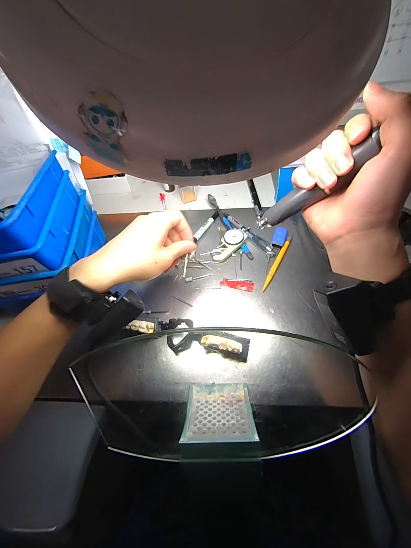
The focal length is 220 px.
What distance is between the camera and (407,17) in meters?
0.309

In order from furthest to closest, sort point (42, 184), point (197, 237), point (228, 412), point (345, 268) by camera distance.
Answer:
1. point (197, 237)
2. point (42, 184)
3. point (228, 412)
4. point (345, 268)

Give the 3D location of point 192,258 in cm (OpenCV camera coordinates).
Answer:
(-2.4, -2.8, 40.7)

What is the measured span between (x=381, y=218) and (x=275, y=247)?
0.230 meters

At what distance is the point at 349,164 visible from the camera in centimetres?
18.3

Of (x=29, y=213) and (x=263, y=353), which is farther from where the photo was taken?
(x=263, y=353)

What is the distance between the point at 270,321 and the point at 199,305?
0.112 meters

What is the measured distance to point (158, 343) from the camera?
32.9 centimetres

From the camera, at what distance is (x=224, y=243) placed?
41.5 cm

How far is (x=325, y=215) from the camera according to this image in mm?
210

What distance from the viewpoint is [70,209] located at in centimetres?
34.3

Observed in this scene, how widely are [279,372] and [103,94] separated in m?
0.324

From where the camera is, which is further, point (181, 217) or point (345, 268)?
point (181, 217)

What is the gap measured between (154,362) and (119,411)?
72mm

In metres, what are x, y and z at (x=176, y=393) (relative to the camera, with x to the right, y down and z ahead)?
(-0.039, 0.158, 0.294)

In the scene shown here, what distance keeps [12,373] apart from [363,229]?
1.118 feet

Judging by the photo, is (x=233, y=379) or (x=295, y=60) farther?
(x=233, y=379)

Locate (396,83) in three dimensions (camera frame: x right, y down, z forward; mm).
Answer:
(305, -305, 355)

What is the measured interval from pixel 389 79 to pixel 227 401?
21.31 inches

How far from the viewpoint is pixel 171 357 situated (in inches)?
12.55

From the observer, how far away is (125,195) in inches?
21.19

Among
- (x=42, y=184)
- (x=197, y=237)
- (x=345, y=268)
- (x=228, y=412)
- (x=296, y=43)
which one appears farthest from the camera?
(x=197, y=237)

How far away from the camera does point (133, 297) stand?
26.0cm
